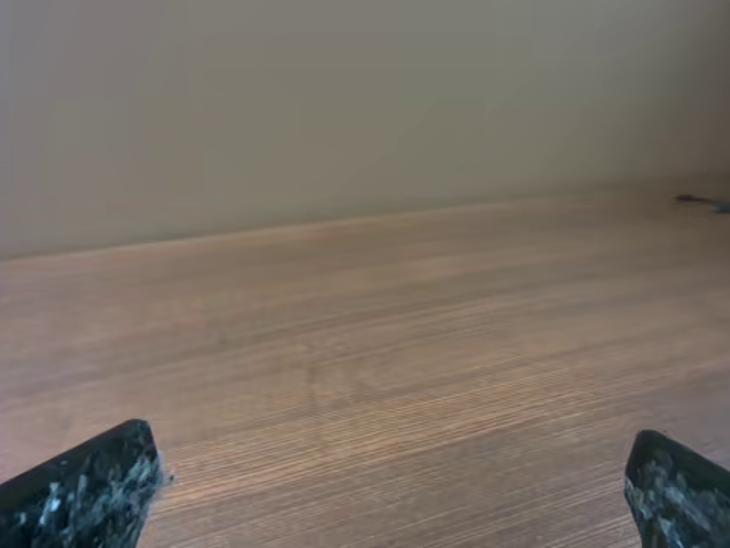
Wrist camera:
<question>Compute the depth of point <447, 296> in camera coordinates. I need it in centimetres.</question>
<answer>47.5</answer>
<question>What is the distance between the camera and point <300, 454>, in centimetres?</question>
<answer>31.4</answer>
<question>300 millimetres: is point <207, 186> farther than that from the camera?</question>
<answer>Yep.</answer>
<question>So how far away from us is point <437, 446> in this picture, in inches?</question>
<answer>12.4</answer>
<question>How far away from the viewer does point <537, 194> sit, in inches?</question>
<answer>28.4</answer>
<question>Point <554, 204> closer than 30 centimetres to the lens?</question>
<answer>Nope.</answer>
